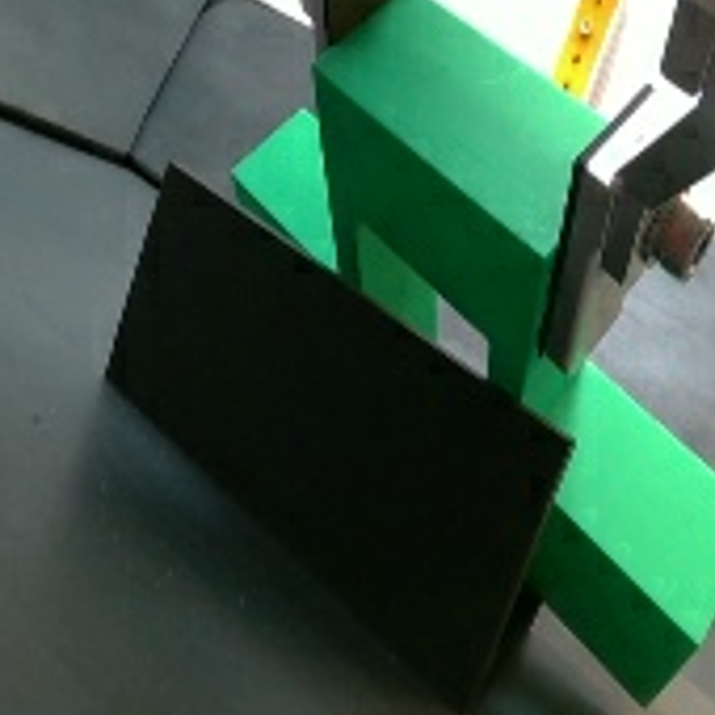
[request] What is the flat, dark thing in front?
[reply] It is a flat black rectangular panel.
[request] How far from the camera would you say point column 300, row 267 is in cm? Round it.
[reply] 16cm
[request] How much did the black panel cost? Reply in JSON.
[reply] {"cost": null, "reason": "can't tell from the photo"}
[request] Which is more close to camera, point column 31, row 574 or point column 241, row 553?
[reply] Point column 31, row 574
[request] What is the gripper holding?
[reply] A green block-like part
[request] From the camera's point of view, is the spot at column 317, row 439 more than 30cm away? Return a boolean.
[reply] False
[request] Next: point column 397, row 334 or point column 704, row 447, which is closer to the camera?
[reply] Point column 397, row 334
